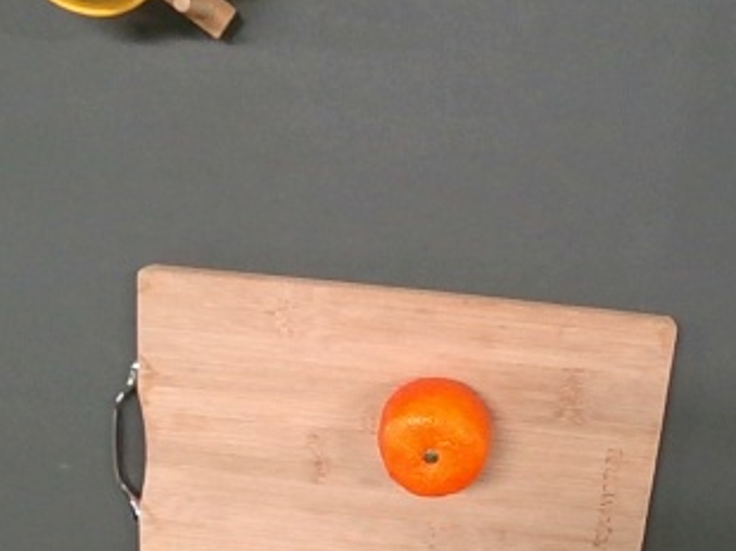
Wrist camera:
[request] Check whether the orange at pixel (433, 426) measures more than 9 centimetres from side to side. Write 1 for yes and 0 for no.
[reply] 0
[request] So how far is the wooden cutting board at pixel (274, 516) from the orange at pixel (433, 426)? Roughly is fine. Say it as you would aloud.
[reply] Fifteen centimetres
[request] Which is nearer to the camera, would you say: the wooden cutting board at pixel (274, 516) or the orange at pixel (433, 426)?
[reply] The orange
